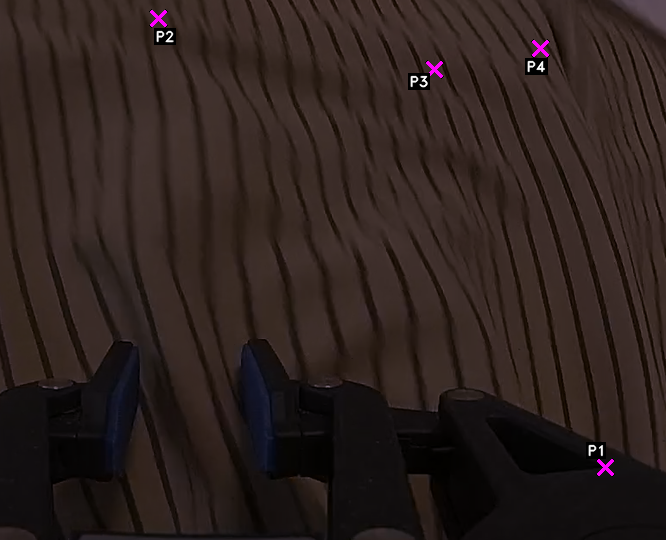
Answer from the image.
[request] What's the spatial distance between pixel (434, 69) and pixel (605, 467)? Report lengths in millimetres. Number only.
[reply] 237
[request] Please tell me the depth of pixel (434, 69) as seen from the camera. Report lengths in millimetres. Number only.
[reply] 285
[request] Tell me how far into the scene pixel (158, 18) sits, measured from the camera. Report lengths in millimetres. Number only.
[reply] 245
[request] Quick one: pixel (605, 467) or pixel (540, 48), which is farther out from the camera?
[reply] pixel (540, 48)
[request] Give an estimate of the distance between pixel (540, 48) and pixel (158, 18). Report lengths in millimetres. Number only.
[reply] 190
